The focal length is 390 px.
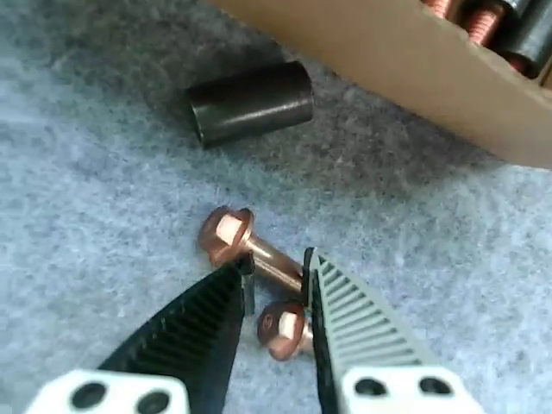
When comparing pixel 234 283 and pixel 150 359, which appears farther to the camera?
pixel 234 283

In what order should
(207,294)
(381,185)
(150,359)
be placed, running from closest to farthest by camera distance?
1. (150,359)
2. (207,294)
3. (381,185)

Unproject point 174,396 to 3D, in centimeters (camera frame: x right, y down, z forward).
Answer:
(-1.8, 3.5, 7.2)

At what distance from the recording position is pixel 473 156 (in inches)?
5.67

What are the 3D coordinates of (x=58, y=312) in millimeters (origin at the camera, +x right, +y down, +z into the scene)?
(-65, 32, 117)

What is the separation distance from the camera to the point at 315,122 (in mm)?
125

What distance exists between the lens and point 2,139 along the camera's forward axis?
0.104m

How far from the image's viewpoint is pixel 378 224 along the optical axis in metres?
0.139

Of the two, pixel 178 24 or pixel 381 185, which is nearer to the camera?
pixel 178 24

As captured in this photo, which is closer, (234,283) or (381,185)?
(234,283)

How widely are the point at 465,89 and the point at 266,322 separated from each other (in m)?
0.087

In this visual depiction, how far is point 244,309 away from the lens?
4.50 inches

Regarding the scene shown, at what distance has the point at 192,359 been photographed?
0.280ft

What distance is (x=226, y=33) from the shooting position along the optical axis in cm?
11.3

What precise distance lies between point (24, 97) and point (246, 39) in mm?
62

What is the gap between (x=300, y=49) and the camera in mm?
116

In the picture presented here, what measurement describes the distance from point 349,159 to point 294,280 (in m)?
0.045

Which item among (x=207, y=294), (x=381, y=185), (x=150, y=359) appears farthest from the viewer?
(x=381, y=185)

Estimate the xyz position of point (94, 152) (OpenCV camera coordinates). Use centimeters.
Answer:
(-5.1, -1.5, 11.1)

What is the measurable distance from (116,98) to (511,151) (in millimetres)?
127

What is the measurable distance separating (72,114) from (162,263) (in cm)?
5.0

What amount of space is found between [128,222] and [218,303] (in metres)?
0.038

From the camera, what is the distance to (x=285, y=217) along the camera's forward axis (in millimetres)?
129
